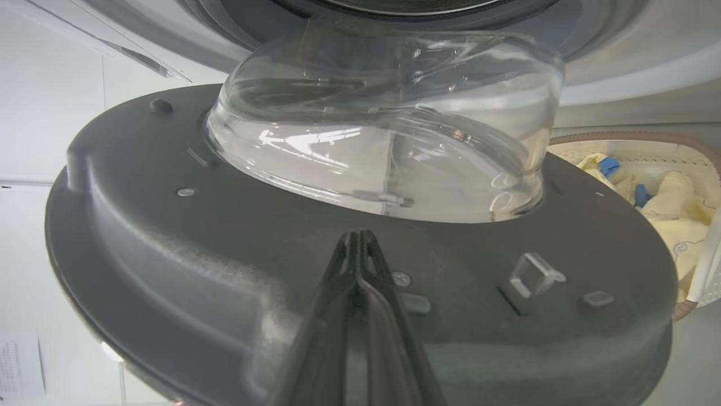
Of point (669, 189) and point (590, 51), the more distant from the viewpoint is point (669, 189).
The distance separating point (590, 51) and point (609, 146) is roughly 23.3 centimetres.
The distance between the camera and point (609, 146) comes out to 37.3 centimetres.
Along the camera's viewing axis, point (601, 65) is 22.2 centimetres out.
